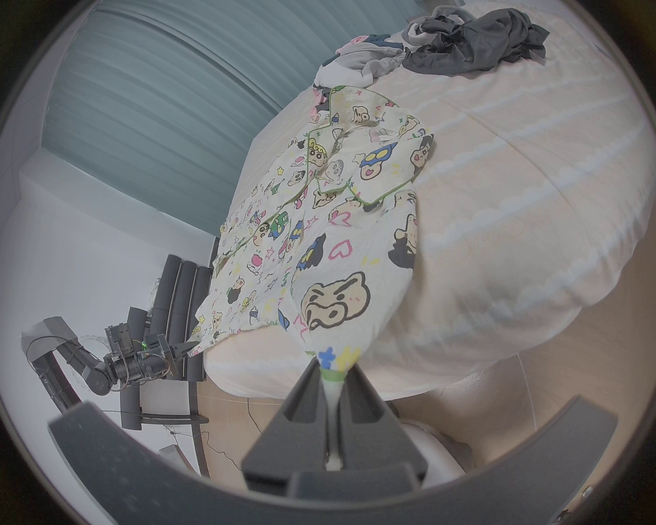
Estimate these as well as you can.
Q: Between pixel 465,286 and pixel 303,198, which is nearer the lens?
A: pixel 465,286
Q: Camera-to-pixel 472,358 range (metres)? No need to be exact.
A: 0.12 m
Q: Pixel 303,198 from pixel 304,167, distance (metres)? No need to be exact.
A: 0.10 m
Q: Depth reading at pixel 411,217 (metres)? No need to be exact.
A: 0.13 m
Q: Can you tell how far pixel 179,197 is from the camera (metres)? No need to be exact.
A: 1.46 m
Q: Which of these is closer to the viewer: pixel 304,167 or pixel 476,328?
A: pixel 476,328
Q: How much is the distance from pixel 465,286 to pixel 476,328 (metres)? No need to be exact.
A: 0.04 m
